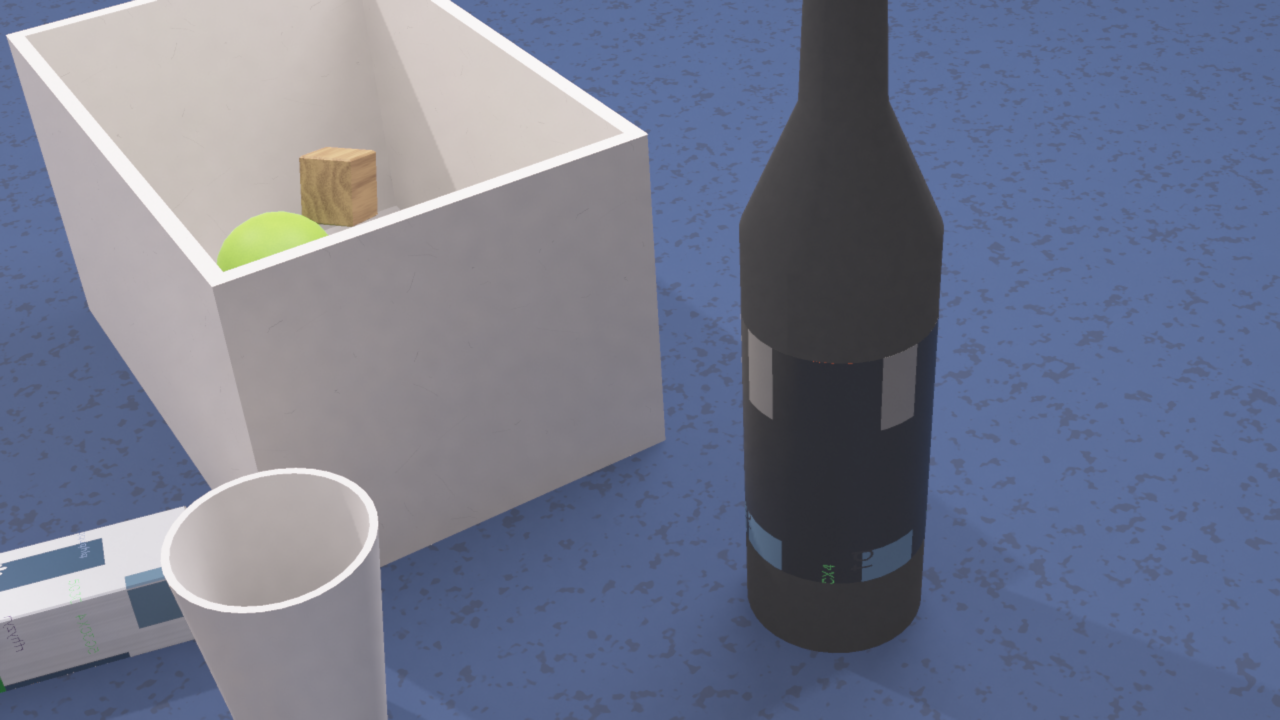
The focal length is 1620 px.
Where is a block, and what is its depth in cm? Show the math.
Location: (338, 186)
Edges: (300, 188), (376, 185)
Size in the image = √((376 − 300)² + (188 − 185)²) = 76 px
Physical size ≈ 3.9 cm
Distance = focal length × physical size ÷ size in the image = 1620 × 3.9 ÷ 76 = 83.1 cm
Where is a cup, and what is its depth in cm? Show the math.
Location: (278, 562)
Edges: (177, 601), (380, 591)
Size in the image = √((380 − 177)² + (601 − 591)²) = 203 px
Physical size ≈ 7.3 cm
Distance = focal length × physical size ÷ size in the image = 1620 × 7.3 ÷ 203 = 58.3 cm
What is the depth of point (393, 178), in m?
0.99
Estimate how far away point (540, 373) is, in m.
0.74
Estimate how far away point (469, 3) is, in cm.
126.5
